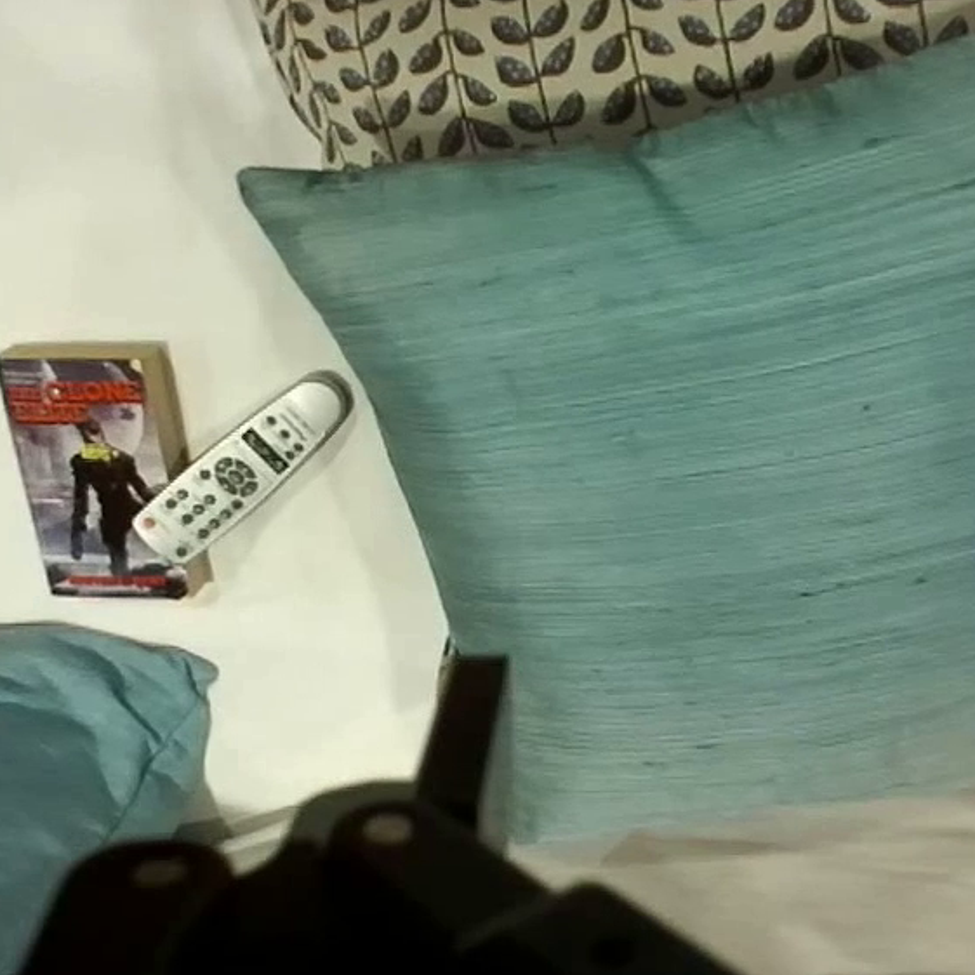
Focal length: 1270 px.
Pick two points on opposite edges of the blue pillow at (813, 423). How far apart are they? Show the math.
True size ~ 31.1 cm
Edges: (735, 108), (904, 788)
Size in the image = sqrt((904 - 735)**2 + (788 - 108)**2) = 701 px
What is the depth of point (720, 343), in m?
0.493
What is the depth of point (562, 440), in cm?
51.9
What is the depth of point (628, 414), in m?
0.509
